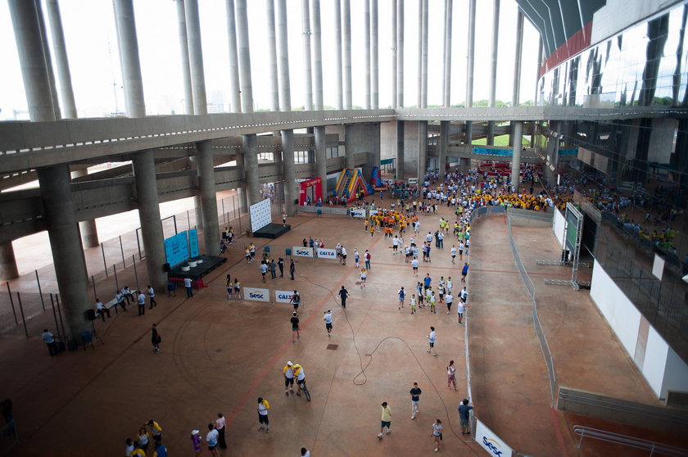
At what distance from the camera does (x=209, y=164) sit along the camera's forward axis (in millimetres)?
29078

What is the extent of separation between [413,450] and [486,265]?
55.8 feet

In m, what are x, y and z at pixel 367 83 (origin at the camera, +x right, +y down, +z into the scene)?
(2.99, -18.52, 58.59)

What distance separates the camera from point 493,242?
3269 centimetres

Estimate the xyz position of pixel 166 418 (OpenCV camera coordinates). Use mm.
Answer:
(-5477, 5856, 14125)

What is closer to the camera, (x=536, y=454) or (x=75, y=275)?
(x=536, y=454)

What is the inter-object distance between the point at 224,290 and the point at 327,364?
971 centimetres

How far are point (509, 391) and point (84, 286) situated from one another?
57.1 feet

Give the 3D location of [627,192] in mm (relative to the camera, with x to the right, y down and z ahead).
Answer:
(10908, -1401, 17578)

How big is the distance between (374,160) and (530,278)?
3312cm

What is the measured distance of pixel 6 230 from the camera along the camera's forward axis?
1797 centimetres

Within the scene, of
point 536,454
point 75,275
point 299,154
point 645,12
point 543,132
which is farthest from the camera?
point 299,154

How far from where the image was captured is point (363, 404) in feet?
47.2

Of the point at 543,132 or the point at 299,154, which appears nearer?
the point at 543,132

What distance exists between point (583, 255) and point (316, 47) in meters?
33.1

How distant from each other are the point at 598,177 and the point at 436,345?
38.9 ft

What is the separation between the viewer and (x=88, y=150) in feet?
57.2

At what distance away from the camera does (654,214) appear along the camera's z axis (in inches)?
588

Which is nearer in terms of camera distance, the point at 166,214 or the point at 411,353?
the point at 411,353

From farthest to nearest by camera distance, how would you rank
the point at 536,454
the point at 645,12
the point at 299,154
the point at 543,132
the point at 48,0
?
the point at 299,154
the point at 543,132
the point at 48,0
the point at 645,12
the point at 536,454

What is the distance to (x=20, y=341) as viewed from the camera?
19.6 m

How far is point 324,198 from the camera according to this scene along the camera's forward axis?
4656cm

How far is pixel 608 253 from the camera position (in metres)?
20.4
